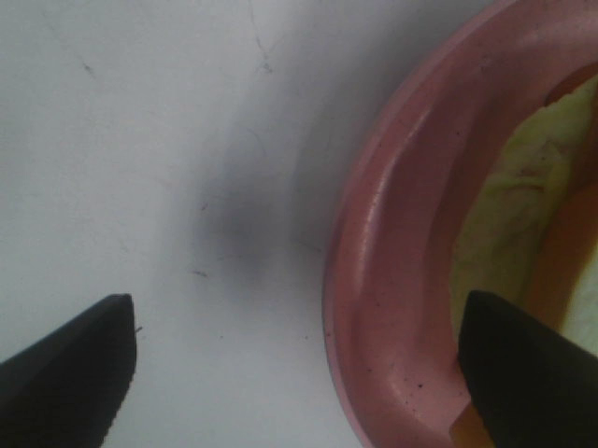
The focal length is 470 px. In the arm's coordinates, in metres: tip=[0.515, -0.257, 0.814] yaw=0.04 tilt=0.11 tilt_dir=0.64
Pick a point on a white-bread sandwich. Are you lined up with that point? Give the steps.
White-bread sandwich: pixel (523, 196)
Going straight down, the gripper lands at: (282, 246)
Gap right in the image: about 0.076 m
Gap up in the image: about 0.024 m
Image right, in the arm's axes = (cos(yaw), sin(yaw)) = (cos(0.04), sin(0.04)) = (0.999, 0.040)
Image up, in the arm's axes = (-sin(yaw), cos(yaw)) = (-0.040, 0.999)
Move = gap right * image right + gap up * image up = 0.076 * (0.999, 0.040) + 0.024 * (-0.040, 0.999) = (0.075, 0.027) m
Target = tip + move = (0.515, -0.257) + (0.075, 0.027) = (0.590, -0.230) m
Distance to move = sqrt(0.075^2 + 0.027^2) = 0.080 m
Lined up (within 0.02 m)? 0.080 >= 0.02, so no
